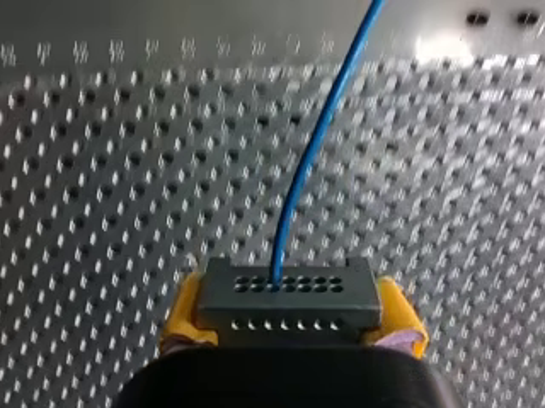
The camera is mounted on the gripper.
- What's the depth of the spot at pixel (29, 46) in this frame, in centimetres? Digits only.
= 29.1
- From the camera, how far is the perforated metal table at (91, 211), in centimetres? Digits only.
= 32.5
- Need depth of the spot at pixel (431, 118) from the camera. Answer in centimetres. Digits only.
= 31.6
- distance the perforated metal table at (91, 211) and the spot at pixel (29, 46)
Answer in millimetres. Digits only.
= 101
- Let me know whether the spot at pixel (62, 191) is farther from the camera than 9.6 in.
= yes
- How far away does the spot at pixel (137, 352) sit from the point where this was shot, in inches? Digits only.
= 14.2
